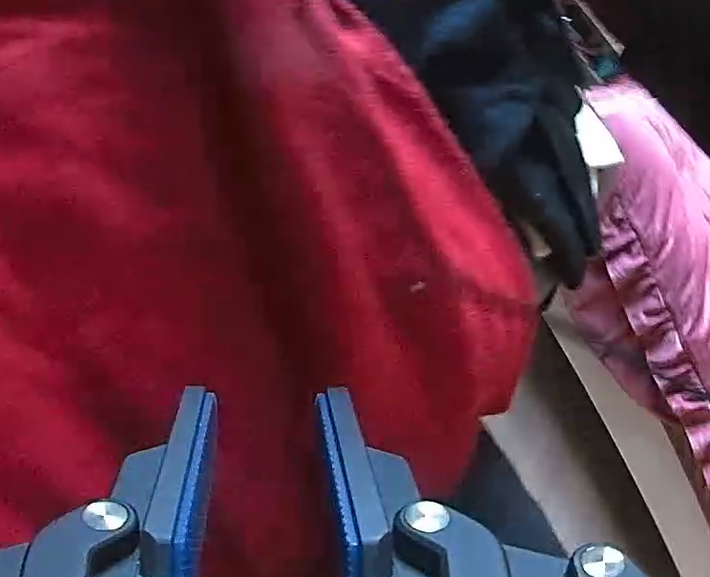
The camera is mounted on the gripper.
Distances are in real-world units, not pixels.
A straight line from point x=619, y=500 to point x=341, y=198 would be 1491 millimeters long.
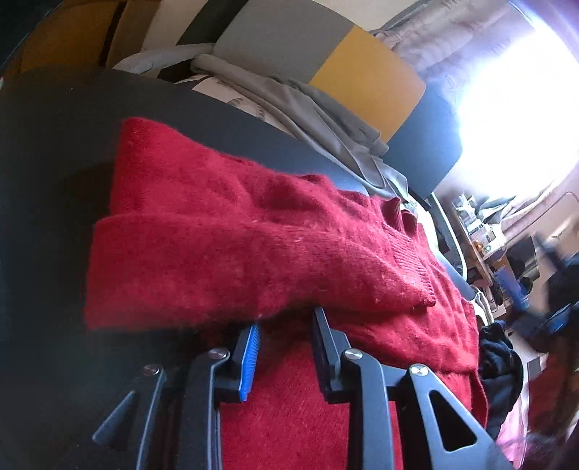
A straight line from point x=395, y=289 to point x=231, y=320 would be 112 millimeters long.
